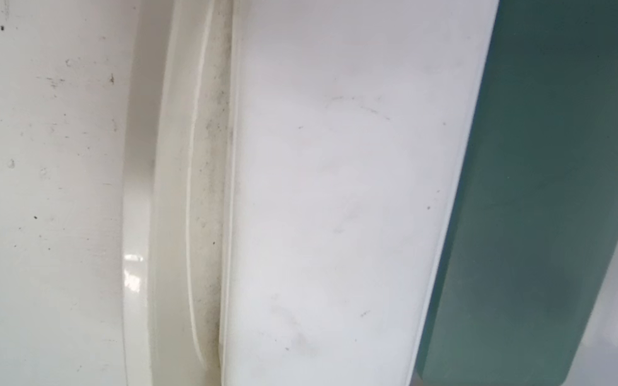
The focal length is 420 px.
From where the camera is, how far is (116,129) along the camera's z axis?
173 mm

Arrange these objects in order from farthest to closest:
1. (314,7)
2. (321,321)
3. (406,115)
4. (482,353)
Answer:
(482,353), (321,321), (406,115), (314,7)

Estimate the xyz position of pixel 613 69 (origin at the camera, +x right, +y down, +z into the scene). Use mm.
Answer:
(107, -43, 189)

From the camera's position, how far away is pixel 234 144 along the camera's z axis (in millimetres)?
158

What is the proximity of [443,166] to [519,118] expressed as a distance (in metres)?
0.033

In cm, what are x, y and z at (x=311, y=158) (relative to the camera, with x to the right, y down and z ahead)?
(0.0, -1.2, 16.4)

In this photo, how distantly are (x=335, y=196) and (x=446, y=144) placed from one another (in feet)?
0.147

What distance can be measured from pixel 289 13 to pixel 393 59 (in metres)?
0.040

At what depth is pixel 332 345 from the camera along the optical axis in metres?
0.197

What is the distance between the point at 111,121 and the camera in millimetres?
171

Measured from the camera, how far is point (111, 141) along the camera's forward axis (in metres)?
0.175

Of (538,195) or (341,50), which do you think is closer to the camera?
(341,50)

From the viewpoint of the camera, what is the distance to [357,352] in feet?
0.662

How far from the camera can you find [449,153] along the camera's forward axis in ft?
0.592

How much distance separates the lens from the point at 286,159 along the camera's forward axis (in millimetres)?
162

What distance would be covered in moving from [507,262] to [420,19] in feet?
0.355

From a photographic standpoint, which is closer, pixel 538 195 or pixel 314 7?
pixel 314 7

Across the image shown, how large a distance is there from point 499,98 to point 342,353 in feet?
0.379

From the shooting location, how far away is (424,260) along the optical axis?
19.5cm

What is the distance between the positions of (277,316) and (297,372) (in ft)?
0.099

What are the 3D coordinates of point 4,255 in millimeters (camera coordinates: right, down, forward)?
(-148, 30, 180)

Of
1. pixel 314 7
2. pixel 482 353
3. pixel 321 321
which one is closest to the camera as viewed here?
pixel 314 7

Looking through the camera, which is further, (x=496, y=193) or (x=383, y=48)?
(x=496, y=193)
